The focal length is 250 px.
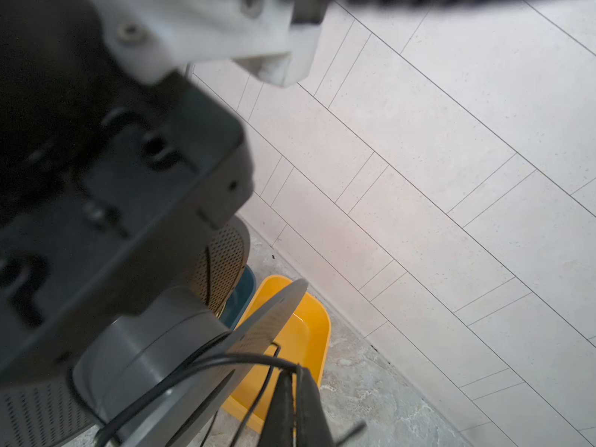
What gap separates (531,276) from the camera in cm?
44.9

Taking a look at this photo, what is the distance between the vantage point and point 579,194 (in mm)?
393

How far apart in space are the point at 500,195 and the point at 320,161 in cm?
33.1

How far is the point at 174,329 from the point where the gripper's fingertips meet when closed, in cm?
8.4

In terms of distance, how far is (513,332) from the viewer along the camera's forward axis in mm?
488

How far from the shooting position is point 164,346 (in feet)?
0.432

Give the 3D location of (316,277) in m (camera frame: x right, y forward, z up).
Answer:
(0.048, 0.654, -0.136)

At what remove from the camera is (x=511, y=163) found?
0.418 m

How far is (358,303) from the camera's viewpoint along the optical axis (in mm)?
623

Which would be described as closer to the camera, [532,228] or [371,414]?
[532,228]

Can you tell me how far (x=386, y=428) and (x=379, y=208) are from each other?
417 millimetres

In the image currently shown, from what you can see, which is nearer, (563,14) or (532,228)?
(563,14)

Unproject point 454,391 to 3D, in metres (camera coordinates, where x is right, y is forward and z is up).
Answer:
(0.372, 0.578, -0.375)

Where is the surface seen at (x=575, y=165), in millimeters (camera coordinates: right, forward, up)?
(413, 387, 80)

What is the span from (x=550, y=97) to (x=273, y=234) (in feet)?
1.837

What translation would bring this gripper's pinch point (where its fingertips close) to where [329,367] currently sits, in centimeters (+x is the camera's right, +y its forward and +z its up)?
(6.7, 41.5, -22.5)

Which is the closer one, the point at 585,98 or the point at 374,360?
the point at 585,98

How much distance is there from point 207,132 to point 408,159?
489 millimetres

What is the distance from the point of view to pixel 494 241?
460mm

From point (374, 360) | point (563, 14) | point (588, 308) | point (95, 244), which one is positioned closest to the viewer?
point (95, 244)

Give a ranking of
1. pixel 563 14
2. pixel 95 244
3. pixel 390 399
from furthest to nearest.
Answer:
1. pixel 390 399
2. pixel 563 14
3. pixel 95 244

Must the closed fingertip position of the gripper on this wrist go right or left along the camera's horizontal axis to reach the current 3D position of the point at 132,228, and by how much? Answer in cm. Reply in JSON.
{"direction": "left", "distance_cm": 3.1}

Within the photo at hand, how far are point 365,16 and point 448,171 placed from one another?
11.19 inches

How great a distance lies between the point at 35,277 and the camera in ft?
0.150

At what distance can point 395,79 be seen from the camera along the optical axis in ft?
1.491

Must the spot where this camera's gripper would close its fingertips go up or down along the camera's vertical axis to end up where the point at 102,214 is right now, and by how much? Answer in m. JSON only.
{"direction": "up", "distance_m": 0.058}

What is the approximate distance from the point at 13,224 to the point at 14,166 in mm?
13
